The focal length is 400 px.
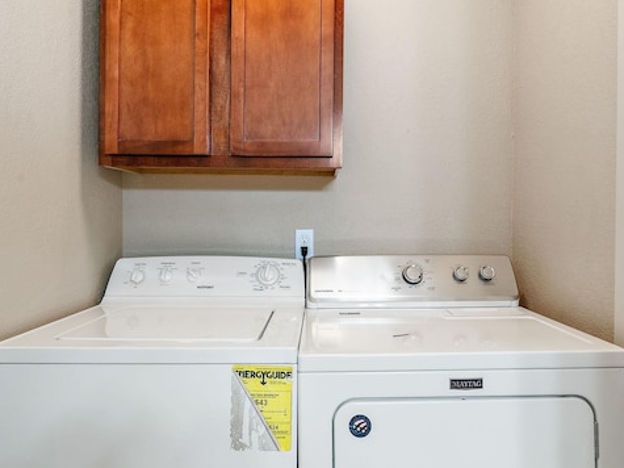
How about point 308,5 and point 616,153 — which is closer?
point 616,153

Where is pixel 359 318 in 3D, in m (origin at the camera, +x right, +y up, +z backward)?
(0.15, -0.26, -1.26)

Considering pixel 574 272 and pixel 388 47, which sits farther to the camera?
pixel 388 47

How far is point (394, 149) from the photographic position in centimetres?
162

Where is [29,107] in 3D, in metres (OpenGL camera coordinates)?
(-0.76, 0.34, -1.09)

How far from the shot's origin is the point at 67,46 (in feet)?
4.06

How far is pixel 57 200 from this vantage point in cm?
122

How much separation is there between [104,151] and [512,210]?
1.54 metres

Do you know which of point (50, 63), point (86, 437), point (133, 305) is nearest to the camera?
point (86, 437)

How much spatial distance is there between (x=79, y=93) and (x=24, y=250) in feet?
1.77

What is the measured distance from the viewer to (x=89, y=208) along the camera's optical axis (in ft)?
4.60

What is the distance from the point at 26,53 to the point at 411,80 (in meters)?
1.29

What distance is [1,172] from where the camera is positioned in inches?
39.9

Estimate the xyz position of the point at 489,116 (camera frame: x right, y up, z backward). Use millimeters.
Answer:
(730, 484, -1607)

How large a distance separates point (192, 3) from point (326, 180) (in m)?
0.78

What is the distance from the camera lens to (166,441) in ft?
2.91

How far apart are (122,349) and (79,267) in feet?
1.94

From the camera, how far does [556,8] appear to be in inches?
50.6

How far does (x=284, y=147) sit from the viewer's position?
130 cm

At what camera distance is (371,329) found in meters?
1.13

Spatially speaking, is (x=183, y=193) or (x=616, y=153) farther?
(x=183, y=193)

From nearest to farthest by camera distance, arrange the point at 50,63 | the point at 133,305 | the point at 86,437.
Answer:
1. the point at 86,437
2. the point at 50,63
3. the point at 133,305

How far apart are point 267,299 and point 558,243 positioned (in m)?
1.00
